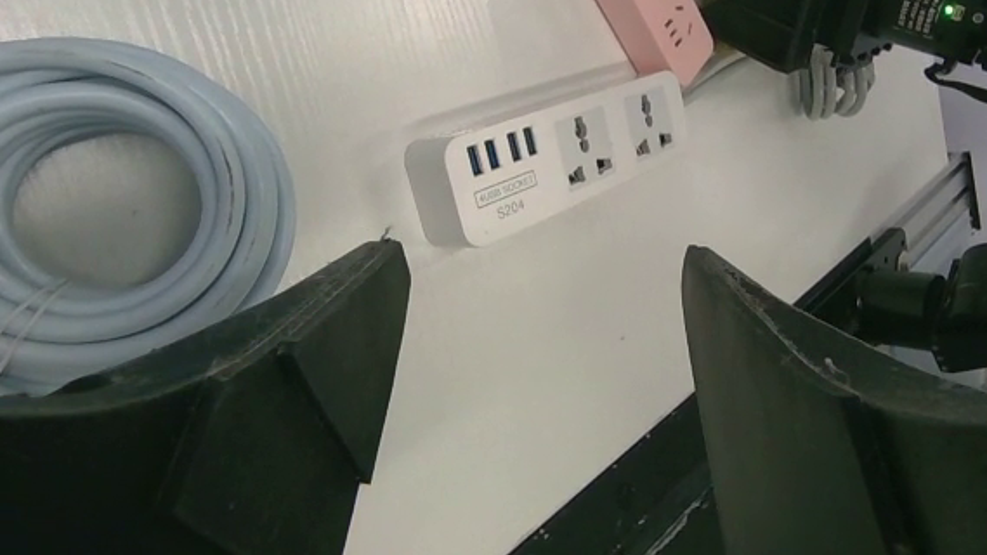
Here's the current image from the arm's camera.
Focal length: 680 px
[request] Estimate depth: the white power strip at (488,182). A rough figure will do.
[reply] roughly 11 inches
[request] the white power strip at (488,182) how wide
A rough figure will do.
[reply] roughly 2 inches
